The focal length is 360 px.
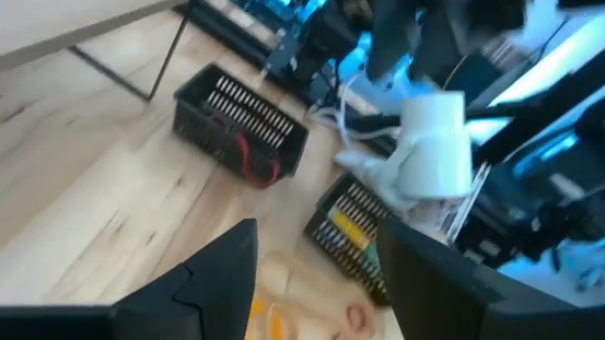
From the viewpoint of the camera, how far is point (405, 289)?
89mm

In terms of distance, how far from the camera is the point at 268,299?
33.7 centimetres

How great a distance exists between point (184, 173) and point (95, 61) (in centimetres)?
17.6

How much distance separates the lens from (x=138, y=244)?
11.70 inches

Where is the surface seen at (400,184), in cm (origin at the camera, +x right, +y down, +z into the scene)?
(15.0, 2.2, 54.7)

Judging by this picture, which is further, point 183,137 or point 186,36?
point 186,36

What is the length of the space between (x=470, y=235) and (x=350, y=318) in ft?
1.52

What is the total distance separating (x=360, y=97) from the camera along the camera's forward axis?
0.72m

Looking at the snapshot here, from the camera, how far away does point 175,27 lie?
1.823ft

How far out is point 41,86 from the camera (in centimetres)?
33.8

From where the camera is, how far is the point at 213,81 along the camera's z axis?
0.46m

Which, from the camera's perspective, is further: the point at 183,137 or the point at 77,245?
the point at 183,137

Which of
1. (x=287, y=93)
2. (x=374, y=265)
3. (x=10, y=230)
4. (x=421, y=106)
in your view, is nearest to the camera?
(x=10, y=230)

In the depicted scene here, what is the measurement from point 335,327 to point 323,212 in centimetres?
12.2

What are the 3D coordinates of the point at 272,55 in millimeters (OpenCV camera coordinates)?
(-54, -209, 641)

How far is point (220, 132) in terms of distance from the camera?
377mm

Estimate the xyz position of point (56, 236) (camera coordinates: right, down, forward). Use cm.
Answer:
(-18.8, 5.1, 26.2)

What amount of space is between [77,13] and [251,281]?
212 mm

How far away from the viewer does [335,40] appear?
57.1 centimetres

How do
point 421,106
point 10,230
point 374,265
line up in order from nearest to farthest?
point 10,230
point 374,265
point 421,106

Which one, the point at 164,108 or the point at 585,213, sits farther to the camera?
the point at 585,213

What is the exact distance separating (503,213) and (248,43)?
24.38 inches

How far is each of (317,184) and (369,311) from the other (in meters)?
0.18
